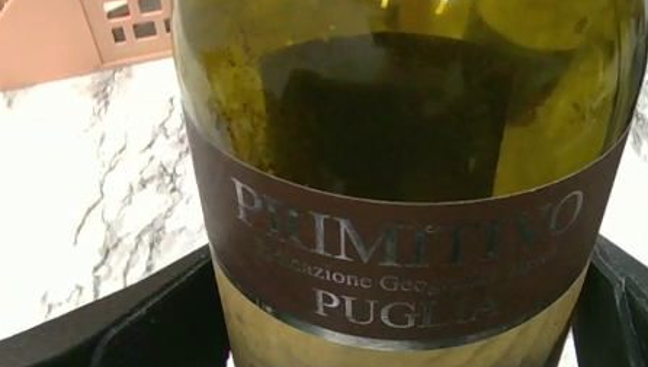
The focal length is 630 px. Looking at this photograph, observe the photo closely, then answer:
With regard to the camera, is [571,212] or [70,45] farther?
[70,45]

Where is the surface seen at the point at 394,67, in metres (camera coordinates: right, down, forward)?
(0.008, -0.013, 0.071)

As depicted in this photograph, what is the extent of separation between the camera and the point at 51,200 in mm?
408

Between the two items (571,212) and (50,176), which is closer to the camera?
(571,212)

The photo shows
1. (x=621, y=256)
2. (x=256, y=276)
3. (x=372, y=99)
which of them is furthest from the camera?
(x=621, y=256)

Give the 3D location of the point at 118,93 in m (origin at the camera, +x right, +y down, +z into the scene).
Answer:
(-0.137, -0.062, 0.459)

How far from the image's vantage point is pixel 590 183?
0.084 metres

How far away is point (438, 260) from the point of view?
0.082 meters

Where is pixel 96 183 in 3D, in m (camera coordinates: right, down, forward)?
(-0.137, 0.000, 0.416)

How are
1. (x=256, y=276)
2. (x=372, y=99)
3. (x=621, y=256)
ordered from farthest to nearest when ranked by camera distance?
(x=621, y=256) → (x=256, y=276) → (x=372, y=99)

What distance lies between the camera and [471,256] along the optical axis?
82 millimetres

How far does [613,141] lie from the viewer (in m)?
0.084

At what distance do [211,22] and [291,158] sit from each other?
19 mm

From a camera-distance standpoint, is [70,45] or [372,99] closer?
[372,99]

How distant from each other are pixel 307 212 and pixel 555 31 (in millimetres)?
38

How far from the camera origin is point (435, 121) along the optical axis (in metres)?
0.072

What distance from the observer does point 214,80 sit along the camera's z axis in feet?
0.268

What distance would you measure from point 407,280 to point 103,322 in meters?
0.044

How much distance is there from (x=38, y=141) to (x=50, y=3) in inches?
3.41

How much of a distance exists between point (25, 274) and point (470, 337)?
343 mm

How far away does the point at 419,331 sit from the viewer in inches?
3.55

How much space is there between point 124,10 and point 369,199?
404 millimetres

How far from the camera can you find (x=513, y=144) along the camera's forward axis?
75 mm
